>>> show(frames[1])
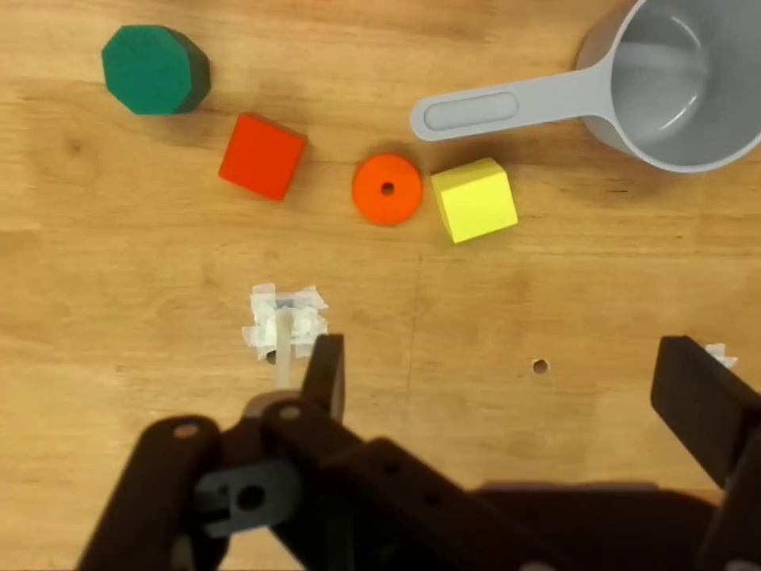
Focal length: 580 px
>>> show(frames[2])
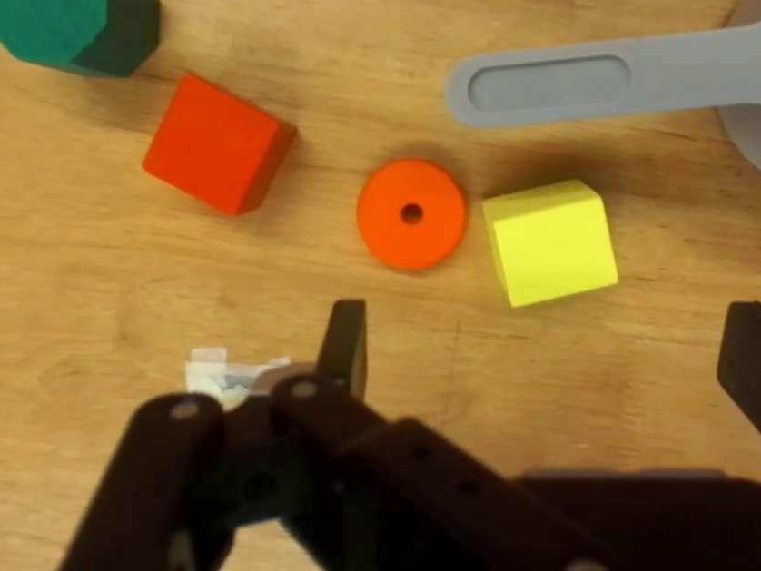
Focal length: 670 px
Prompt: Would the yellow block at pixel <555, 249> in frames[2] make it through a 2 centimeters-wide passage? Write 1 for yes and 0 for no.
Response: 0

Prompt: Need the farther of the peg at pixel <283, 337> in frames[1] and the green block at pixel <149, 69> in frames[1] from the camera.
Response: peg

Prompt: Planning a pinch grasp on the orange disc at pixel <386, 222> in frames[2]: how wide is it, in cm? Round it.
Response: 4

